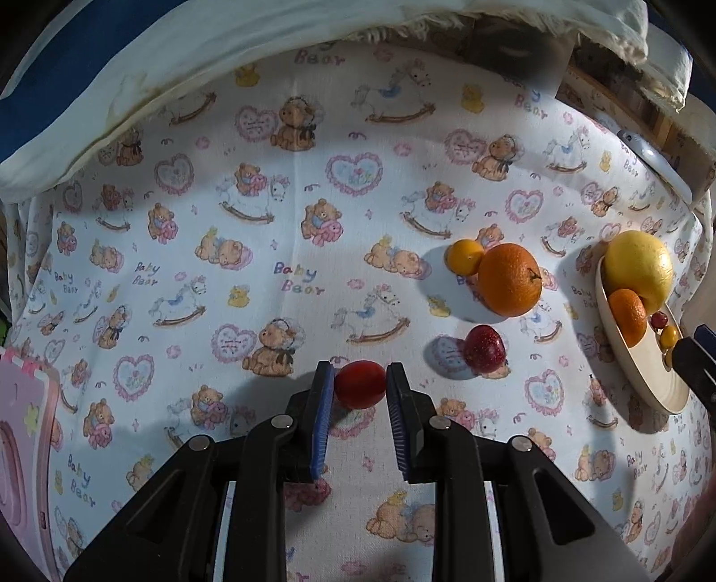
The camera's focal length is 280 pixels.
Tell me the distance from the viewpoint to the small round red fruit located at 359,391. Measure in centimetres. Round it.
About 12 cm.
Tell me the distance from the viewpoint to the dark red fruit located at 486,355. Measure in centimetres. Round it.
About 13 cm.
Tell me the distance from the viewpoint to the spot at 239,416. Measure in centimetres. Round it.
About 12 cm.
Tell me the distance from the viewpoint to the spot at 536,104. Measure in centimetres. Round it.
About 11 cm.
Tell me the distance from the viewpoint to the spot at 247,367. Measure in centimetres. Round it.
About 14 cm.
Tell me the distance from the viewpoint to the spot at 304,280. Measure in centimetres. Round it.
About 18 cm.
